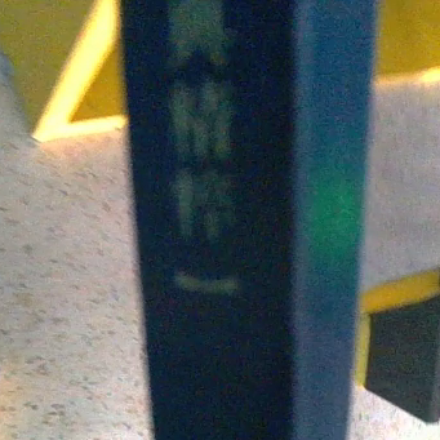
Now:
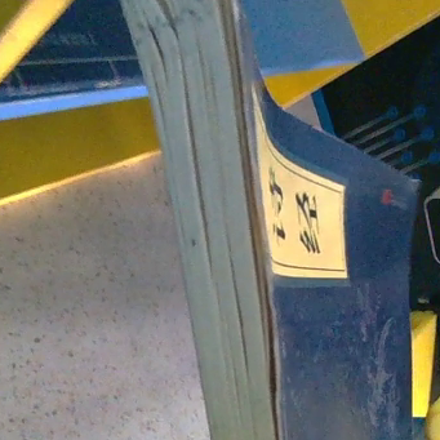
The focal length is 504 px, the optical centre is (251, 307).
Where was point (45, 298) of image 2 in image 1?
hidden
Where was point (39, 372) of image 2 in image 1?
hidden
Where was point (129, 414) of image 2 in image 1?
hidden
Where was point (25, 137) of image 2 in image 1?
hidden
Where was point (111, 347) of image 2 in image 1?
hidden
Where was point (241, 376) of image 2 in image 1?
moved
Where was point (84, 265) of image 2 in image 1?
hidden
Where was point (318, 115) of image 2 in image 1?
out of view
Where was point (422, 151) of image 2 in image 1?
out of view
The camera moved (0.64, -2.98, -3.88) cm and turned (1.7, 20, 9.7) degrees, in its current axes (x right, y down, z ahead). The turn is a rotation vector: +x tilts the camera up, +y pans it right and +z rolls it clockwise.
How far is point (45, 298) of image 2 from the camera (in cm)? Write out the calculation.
Match in image 1: hidden, so can't triangulate
Estimated depth ≈ 32.7 cm
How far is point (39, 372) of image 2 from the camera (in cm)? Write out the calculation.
Match in image 1: hidden, so can't triangulate
Estimated depth ≈ 30.9 cm
